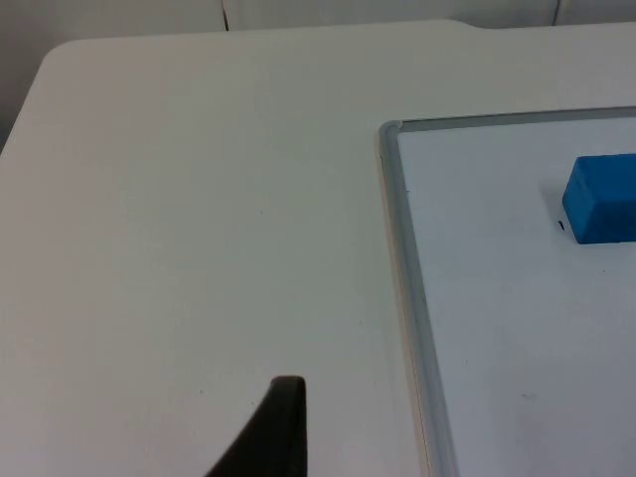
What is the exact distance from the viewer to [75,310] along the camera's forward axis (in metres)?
0.474

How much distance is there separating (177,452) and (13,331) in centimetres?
16.9

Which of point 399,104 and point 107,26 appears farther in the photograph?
point 107,26

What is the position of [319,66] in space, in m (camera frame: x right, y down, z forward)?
(-0.003, -0.203, 0.678)

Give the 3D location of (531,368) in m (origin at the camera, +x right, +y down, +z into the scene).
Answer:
(0.145, 0.082, 0.425)

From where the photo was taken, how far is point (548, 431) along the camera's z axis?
395mm

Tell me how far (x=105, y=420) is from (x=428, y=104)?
1.382 ft

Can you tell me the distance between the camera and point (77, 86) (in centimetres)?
67.1

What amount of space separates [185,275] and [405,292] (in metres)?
0.177

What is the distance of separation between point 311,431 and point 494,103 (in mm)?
388

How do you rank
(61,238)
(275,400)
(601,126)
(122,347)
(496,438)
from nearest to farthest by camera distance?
(275,400), (496,438), (122,347), (61,238), (601,126)

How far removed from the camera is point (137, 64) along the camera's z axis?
69.5 centimetres

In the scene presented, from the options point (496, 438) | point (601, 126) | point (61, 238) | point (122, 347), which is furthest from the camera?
point (601, 126)

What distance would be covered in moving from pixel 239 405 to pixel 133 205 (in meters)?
0.226

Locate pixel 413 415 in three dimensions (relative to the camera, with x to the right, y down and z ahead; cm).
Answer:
(6.1, 11.1, 40.6)

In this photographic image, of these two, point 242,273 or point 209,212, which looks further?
point 209,212

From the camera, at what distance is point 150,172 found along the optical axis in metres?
0.575

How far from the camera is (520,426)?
39.7cm

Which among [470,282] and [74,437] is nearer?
[74,437]

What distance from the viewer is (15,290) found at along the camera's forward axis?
48.8 centimetres

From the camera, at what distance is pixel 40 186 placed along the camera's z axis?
56.7 cm

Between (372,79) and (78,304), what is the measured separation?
0.377 metres

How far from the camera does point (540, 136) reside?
581mm
